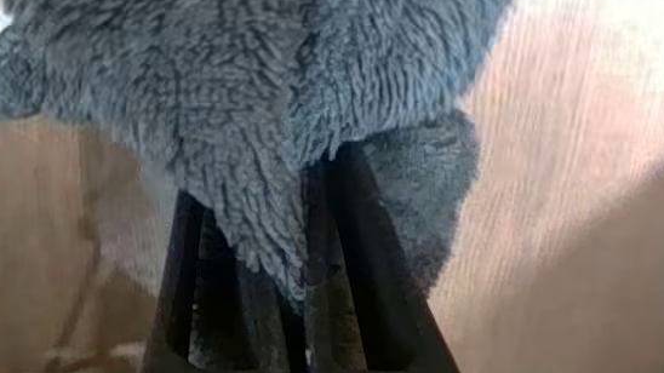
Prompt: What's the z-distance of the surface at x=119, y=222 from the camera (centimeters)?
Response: 51.2 centimeters

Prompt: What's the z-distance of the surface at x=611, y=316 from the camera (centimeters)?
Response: 64.1 centimeters

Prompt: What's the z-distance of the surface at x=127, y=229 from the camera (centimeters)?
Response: 51.6 centimeters

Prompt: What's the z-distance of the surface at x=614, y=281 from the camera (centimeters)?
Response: 62.6 centimeters

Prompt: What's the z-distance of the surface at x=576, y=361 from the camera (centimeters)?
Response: 65.5 centimeters

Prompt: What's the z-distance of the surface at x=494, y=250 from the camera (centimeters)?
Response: 58.5 centimeters

